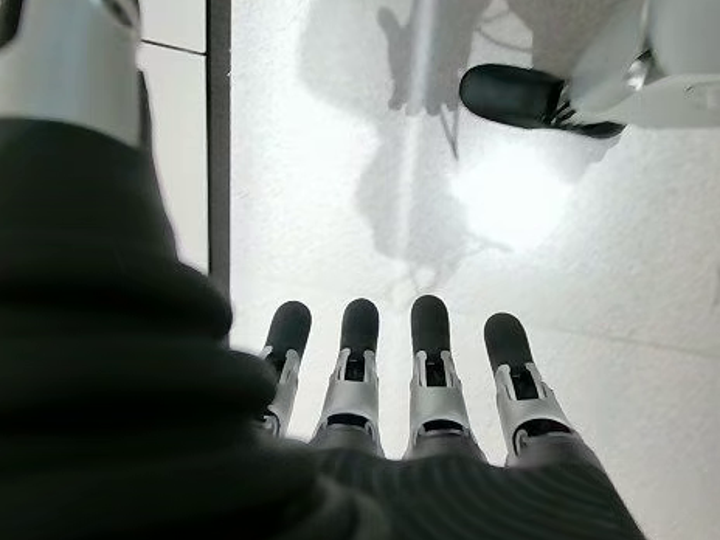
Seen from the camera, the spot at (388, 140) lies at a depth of 580 millimetres.
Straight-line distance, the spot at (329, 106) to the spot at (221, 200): 181 millimetres.
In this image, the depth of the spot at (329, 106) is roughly 577 millimetres.
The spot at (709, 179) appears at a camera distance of 539 millimetres.
